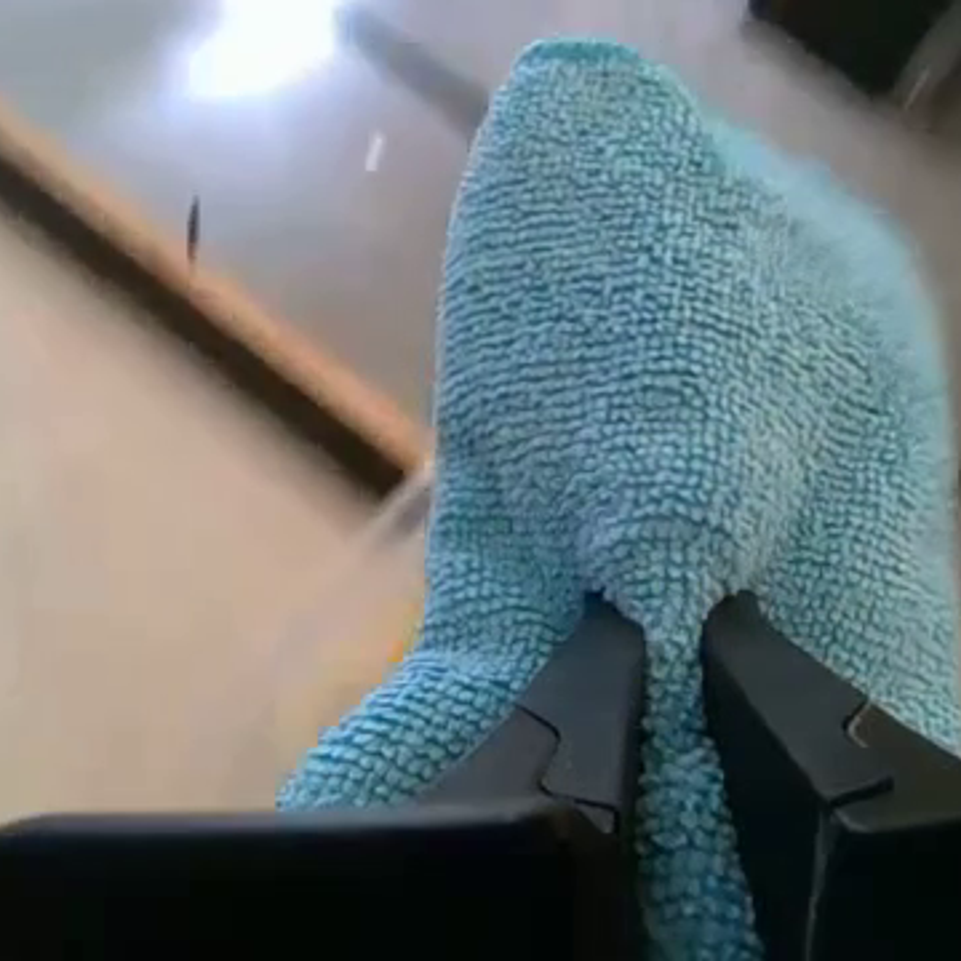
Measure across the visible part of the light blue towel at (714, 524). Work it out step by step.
Actual span ≈ 7.4 cm
Endpoints: (436, 442), (958, 596)
Apparent span = √((958 - 436)² + (596 - 442)²) = 544 px
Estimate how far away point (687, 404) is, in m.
0.106
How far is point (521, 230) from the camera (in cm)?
11.9
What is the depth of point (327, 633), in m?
0.360
